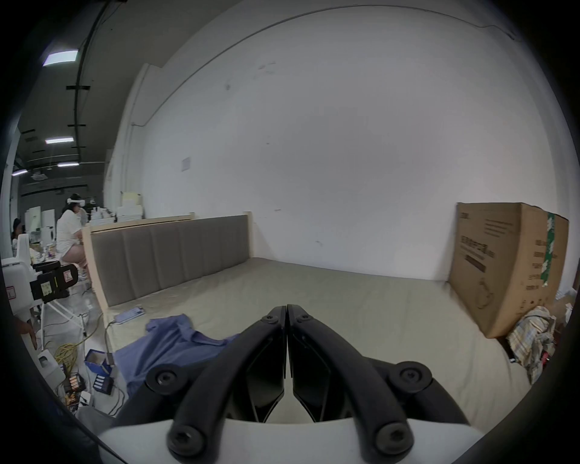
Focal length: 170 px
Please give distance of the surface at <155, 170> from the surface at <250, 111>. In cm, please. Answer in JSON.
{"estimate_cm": 231.7}
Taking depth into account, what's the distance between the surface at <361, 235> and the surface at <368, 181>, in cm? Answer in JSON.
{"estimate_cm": 34.1}
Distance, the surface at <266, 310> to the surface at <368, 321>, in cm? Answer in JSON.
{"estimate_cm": 40.5}
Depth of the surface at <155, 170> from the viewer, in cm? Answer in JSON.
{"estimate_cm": 233.9}
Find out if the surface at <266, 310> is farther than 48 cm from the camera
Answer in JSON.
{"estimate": true}
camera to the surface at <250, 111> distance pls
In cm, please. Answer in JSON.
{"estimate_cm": 128.9}
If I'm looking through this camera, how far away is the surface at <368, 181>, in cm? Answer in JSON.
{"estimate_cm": 96.7}
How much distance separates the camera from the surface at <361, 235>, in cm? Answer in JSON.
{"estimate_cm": 103.6}
